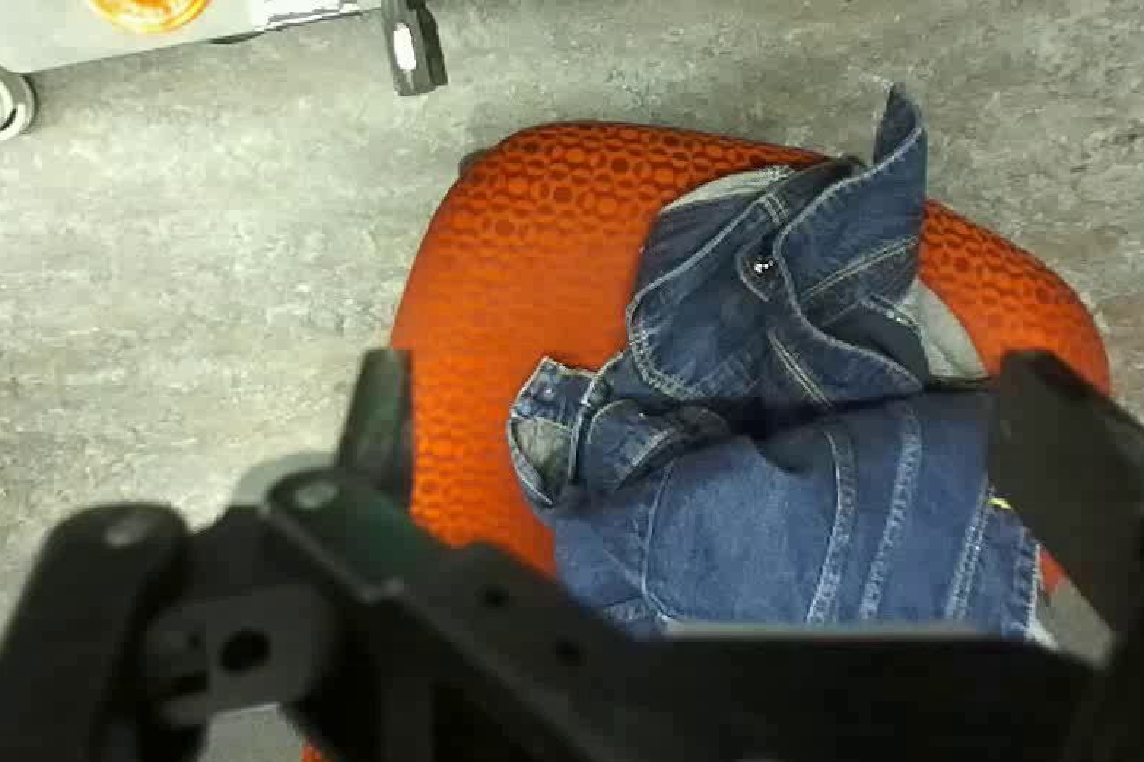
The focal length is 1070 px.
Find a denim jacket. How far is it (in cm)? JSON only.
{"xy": [749, 469], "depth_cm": 57.4}
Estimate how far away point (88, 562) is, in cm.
10.2
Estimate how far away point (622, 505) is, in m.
0.596
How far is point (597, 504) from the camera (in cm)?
61.7
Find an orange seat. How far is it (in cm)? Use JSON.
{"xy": [521, 279], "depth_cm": 70.6}
